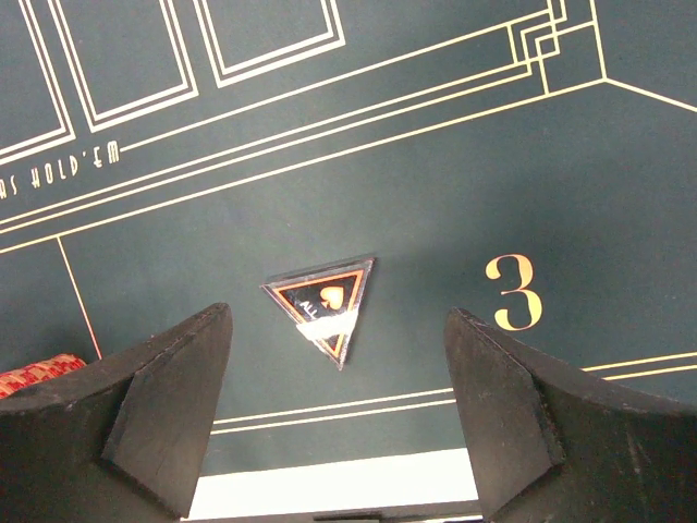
Q1. Work out whether the small black triangular marker @ (323, 305) or pixel (193, 398) is the more distant one.
A1. small black triangular marker @ (323, 305)

Q2. Work out whether pixel (139, 313) or pixel (655, 65) is the more distant one.
A2. pixel (139, 313)

Q3. Work out whether pixel (358, 446) or pixel (486, 104) is the more distant one.
A3. pixel (358, 446)

Q4. What's the distance from my viewpoint to pixel (477, 234), in centimeters? Roughly is fine. Number only.
A4. 24

Q5. what depth is pixel (259, 232) at
Give it in centimeters. Roughly is fine. Number only.
A5. 26

Q6. Please determine how far apart the small black triangular marker @ (323, 305) and pixel (259, 232) are. Give it in centimeters. Roughly is fine. Number only.
A6. 6

